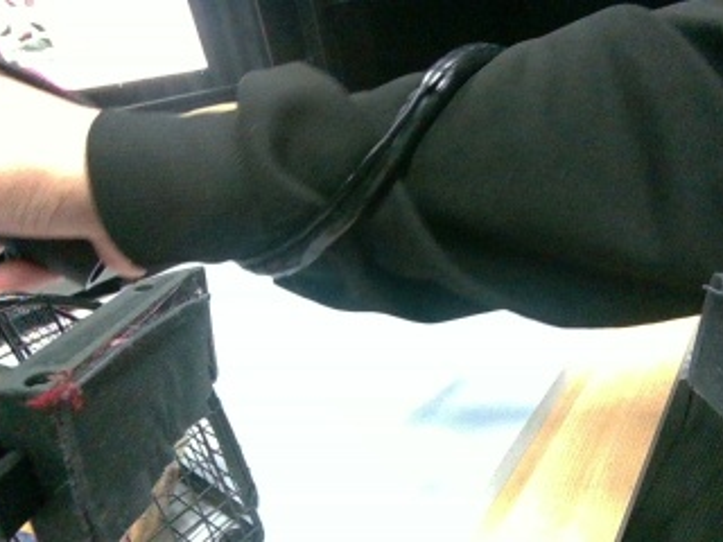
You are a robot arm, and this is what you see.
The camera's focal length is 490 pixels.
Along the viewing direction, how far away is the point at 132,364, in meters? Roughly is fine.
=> Roughly 0.07 m
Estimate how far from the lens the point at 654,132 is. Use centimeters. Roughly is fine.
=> Roughly 16 cm
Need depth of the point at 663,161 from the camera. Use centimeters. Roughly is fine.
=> Roughly 16 cm
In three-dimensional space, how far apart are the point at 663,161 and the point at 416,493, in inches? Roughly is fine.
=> Roughly 8 in
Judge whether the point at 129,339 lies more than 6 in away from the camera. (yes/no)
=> No
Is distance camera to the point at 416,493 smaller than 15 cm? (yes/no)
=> No
